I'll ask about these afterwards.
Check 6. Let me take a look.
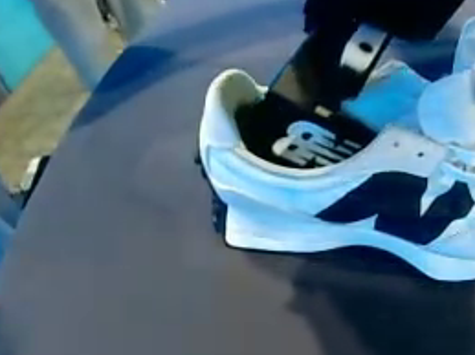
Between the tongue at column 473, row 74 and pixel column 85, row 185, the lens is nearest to the tongue at column 473, row 74.
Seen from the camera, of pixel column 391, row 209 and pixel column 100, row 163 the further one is pixel column 100, row 163.
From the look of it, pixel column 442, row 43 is 419 mm from the camera.
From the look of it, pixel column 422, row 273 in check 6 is 248 mm from the camera.
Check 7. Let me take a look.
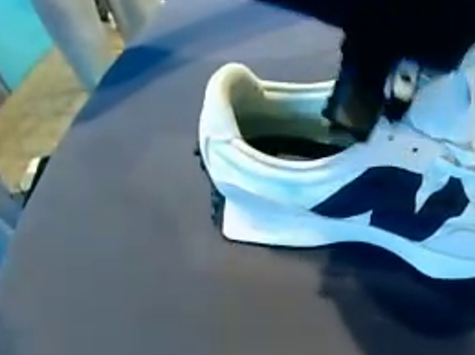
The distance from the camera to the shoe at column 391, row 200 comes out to 219 mm.
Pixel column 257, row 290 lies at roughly 267 mm from the camera.
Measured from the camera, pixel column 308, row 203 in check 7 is 235 mm away.
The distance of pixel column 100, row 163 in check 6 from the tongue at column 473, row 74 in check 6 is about 339 mm.
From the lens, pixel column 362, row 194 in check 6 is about 216 mm away.
